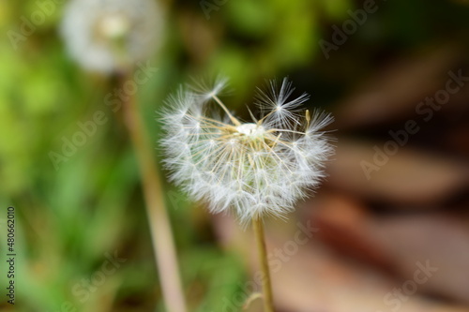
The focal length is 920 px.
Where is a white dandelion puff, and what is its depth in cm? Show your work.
Location: (246, 152)
Edges: (161, 141), (325, 159)
Apparent span = sqrt((325 - 161)**2 + (159 - 141)**2) = 165 px
Physical span ~ 4.0 cm
Distance = focal length * physical span / apparent span = 920 * 4.0 / 165 = 22.3 cm
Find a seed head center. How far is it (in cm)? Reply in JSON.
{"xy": [250, 130], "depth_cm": 20.8}
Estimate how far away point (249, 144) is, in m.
0.212
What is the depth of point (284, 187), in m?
0.217
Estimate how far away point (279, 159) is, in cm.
21.9
